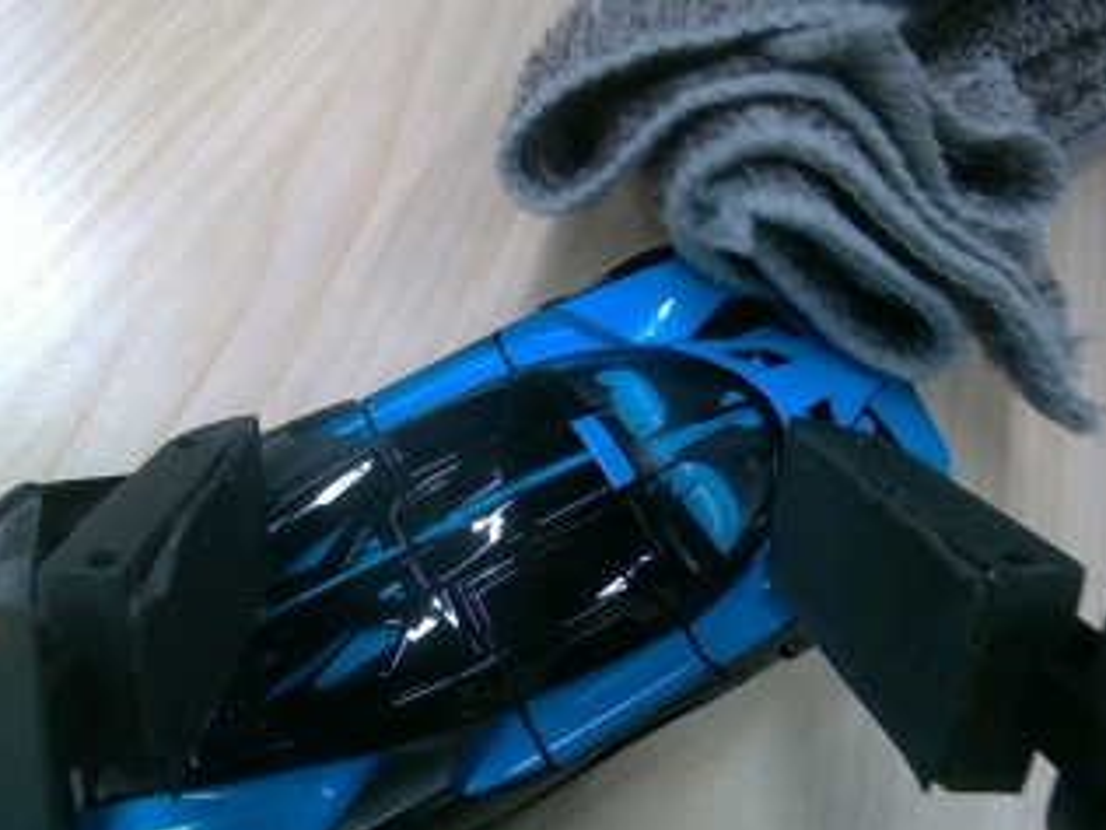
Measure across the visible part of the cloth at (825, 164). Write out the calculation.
Real span ≈ 8.5 cm
Endpoints: (514, 105), (1047, 206)
Span in the image = √((1047 − 514)² + (206 − 105)²) = 542 px
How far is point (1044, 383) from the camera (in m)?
0.120
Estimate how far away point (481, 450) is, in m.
0.112
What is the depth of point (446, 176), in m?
0.179
